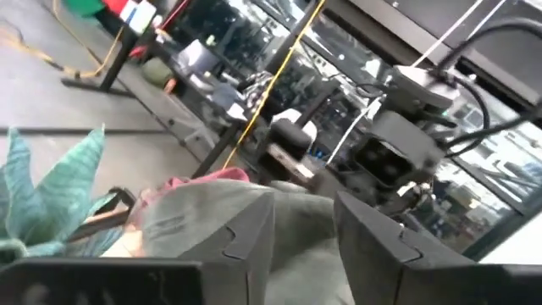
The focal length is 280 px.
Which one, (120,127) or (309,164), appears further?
(120,127)

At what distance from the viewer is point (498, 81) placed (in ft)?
7.097

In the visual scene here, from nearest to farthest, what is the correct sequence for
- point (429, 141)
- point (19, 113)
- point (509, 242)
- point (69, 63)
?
point (429, 141) < point (19, 113) < point (509, 242) < point (69, 63)

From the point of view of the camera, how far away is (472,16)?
2.134 meters

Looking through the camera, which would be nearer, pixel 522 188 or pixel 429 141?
pixel 429 141

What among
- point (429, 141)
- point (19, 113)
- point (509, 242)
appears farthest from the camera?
point (509, 242)

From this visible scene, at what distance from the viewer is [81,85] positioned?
2.951 meters

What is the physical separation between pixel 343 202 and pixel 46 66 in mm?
3719

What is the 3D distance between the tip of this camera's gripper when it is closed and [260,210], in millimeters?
29

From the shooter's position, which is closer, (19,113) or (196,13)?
(19,113)

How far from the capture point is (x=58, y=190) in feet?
0.995

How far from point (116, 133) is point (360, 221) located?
10.000 feet

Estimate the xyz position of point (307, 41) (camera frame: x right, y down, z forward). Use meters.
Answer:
(0.379, -1.257, 3.026)

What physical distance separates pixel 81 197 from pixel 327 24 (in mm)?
3094

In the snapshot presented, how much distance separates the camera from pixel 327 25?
9.597 ft

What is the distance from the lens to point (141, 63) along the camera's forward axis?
4.665 m

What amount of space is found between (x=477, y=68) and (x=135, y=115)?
3461mm

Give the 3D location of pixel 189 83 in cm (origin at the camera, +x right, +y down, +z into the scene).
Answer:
(-70.0, -59.6, 226.7)

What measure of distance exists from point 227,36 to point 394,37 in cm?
216.7

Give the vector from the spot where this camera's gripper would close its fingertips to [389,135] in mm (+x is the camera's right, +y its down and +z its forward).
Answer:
(87, -36, 119)

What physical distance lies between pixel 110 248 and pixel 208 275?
0.558m

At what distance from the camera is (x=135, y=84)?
12.984 ft

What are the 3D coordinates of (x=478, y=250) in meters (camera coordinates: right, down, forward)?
(2.046, 0.947, 2.700)

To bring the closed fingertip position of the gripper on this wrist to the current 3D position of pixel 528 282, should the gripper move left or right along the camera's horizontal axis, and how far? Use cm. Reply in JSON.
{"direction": "right", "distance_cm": 2.2}

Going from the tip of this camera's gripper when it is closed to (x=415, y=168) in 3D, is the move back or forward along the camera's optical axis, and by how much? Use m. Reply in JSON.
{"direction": "forward", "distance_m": 0.106}

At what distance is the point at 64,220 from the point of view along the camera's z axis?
0.957ft

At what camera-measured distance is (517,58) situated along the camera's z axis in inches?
83.27
